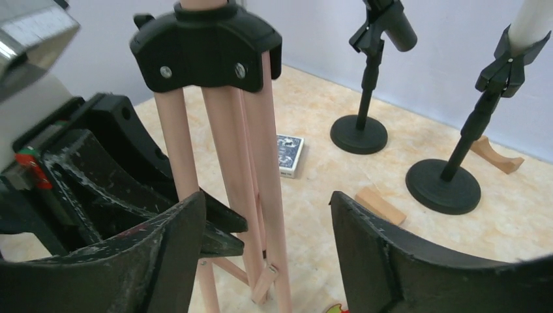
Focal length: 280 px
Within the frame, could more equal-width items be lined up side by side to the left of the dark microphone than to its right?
yes

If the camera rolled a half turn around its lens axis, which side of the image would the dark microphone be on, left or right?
left

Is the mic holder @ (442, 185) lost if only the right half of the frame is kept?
no

